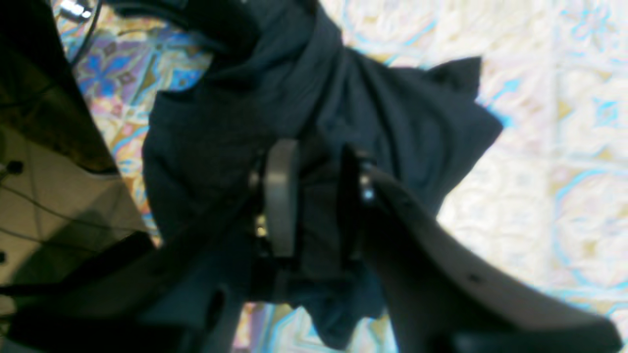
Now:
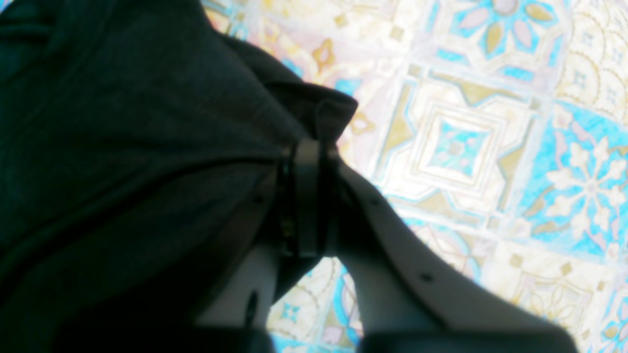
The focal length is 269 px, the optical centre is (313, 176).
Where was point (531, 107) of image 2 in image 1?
out of view
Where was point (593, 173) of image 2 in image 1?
out of view
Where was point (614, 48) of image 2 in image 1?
out of view
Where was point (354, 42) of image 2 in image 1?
[509, 55]
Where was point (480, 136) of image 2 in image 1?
out of view
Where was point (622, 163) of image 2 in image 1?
out of view
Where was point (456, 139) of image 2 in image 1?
[610, 105]
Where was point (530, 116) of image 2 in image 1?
out of view
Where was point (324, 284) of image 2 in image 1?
[541, 229]
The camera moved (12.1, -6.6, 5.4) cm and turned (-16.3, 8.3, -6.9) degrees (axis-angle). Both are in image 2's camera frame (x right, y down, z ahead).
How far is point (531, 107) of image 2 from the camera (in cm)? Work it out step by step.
In image 1: out of view, so can't triangulate
Estimated depth ~ 15.9 cm
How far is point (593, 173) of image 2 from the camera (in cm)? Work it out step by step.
In image 1: out of view, so can't triangulate
Estimated depth ~ 16.3 cm
